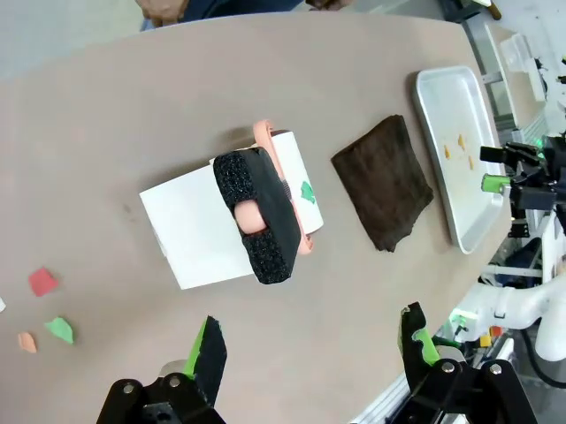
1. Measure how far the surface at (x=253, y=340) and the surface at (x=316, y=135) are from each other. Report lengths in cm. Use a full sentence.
The actual distance between the surface at (x=253, y=340) and the surface at (x=316, y=135) is close to 25.5 centimeters.
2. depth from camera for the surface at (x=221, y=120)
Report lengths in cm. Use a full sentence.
Looking through the camera, the surface at (x=221, y=120) is about 33.3 centimeters away.
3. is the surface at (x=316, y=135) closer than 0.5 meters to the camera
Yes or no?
Yes
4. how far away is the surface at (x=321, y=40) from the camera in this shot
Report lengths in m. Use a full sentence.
The depth of the surface at (x=321, y=40) is 0.392 meters.
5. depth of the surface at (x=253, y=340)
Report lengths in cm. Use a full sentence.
The surface at (x=253, y=340) sits 34.2 centimeters from the camera.
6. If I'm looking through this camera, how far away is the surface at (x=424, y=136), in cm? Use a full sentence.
Seen from the camera, the surface at (x=424, y=136) lies at a depth of 49.3 centimeters.
